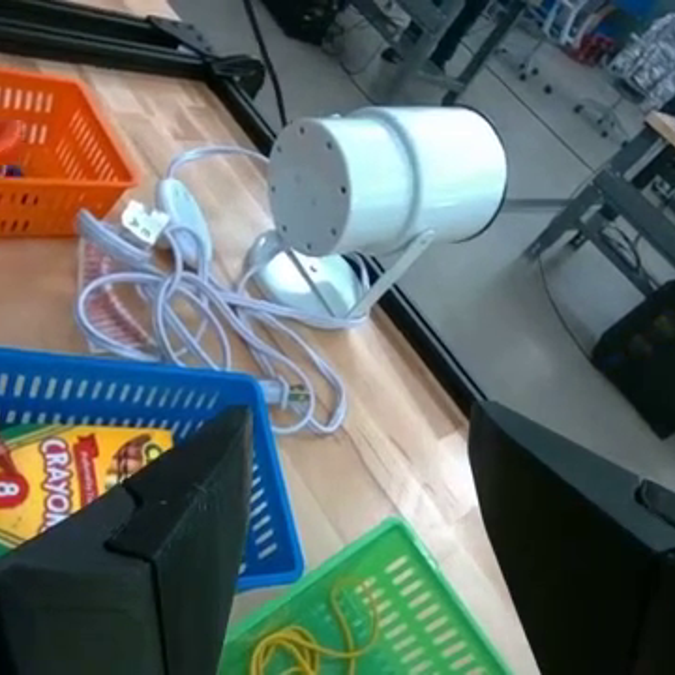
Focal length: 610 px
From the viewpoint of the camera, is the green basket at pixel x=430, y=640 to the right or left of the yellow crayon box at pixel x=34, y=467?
right

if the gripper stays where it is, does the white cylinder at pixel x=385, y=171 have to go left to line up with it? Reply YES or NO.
YES

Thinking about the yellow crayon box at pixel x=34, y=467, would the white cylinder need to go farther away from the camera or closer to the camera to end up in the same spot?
closer

